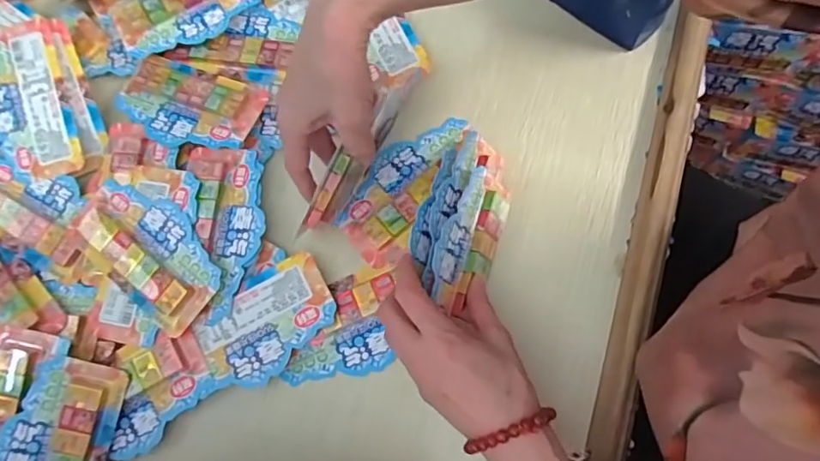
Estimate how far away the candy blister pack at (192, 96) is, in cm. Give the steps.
Edge pixels: (122, 88), (252, 128)
Real span ≈ 12.0 cm
Span in the image = √((252 - 122)² + (128 - 88)²) = 136 px
Focal length ≈ 530 px
Distance = focal length × real span / span in the image = 530 × 12.0 / 136 = 46.8 cm
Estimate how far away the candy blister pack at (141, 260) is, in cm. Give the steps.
Edge pixels: (100, 187), (205, 305)
Real span ≈ 13.0 cm
Span in the image = √((205 - 100)² + (305 - 187)²) = 158 px
Distance = focal length × real span / span in the image = 530 × 13.0 / 158 = 43.6 cm
